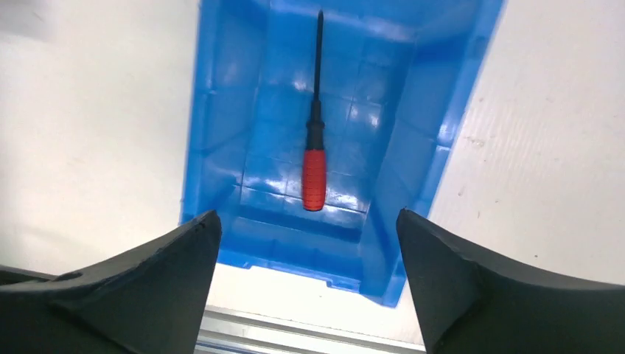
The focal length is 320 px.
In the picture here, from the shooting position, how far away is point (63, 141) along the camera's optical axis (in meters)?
0.313

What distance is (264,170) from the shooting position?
1.003 ft

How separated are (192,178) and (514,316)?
6.93 inches

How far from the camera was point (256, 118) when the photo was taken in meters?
0.291

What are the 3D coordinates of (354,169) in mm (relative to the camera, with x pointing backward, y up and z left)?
(-299, 10, -39)

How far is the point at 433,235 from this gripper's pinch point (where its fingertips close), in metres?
0.059

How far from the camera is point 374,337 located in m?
0.360

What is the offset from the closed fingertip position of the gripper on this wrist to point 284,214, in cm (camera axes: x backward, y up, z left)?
(-16.7, -1.7, 2.7)

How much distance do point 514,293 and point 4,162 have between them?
0.444 metres

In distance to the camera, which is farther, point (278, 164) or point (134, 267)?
point (278, 164)

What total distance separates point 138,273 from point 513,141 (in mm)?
308

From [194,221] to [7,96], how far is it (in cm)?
31.9

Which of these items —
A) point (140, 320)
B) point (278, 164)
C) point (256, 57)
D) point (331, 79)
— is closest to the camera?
point (140, 320)

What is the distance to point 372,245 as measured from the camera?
10.68 inches

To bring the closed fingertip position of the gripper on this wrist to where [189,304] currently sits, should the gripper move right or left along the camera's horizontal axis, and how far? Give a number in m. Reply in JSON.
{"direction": "left", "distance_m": 0.042}

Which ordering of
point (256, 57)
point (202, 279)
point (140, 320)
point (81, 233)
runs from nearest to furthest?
point (140, 320) < point (202, 279) < point (256, 57) < point (81, 233)

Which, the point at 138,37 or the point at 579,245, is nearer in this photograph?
the point at 138,37

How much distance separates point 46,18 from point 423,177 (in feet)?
1.133

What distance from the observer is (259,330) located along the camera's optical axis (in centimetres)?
36.8

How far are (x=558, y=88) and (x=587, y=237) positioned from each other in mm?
151

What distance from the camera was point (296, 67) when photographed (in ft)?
0.906

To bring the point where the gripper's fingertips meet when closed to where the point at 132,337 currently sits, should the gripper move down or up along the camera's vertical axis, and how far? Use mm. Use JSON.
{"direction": "down", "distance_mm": 21}

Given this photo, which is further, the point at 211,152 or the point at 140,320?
the point at 211,152

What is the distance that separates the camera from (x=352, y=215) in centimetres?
31.3

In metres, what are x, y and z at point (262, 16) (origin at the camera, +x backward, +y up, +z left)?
(-0.246, 0.127, 0.040)

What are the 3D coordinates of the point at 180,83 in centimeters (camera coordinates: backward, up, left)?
(-28.9, 8.8, 12.1)

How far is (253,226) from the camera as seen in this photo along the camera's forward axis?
309 mm
